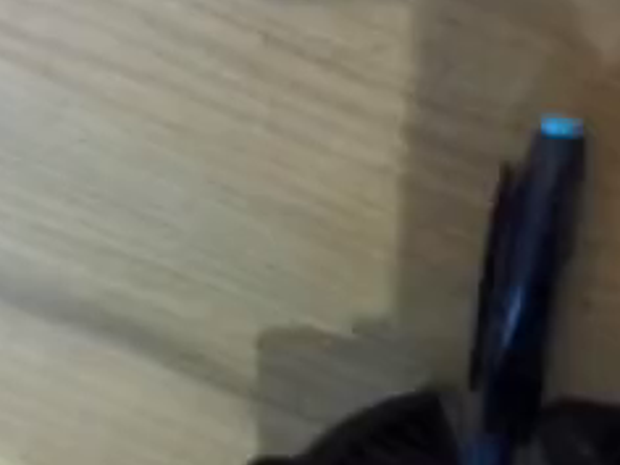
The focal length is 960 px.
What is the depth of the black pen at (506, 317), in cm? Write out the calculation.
Actual size: about 1.5 cm
Edges: (479, 312), (549, 325)
Size in the image = sqrt((549 - 479)^2 + (325 - 312)^2) = 71 px
Depth = focal length * actual size / size in the image = 960 * 1.5 / 71 = 20.3 cm
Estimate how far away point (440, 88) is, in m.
0.181
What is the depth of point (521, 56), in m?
0.180
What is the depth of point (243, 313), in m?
0.196
